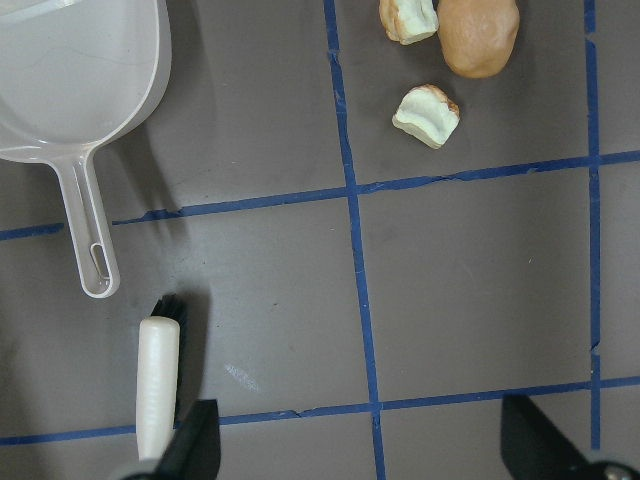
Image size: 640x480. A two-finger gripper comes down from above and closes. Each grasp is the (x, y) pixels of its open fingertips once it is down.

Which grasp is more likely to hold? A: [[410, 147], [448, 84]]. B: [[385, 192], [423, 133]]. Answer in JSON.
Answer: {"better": "A", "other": "finger_hits_object"}

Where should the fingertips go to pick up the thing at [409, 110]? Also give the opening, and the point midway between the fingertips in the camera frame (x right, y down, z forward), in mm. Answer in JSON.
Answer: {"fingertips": [[391, 94], [459, 134]], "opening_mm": 75, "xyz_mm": [98, -118, 439]}

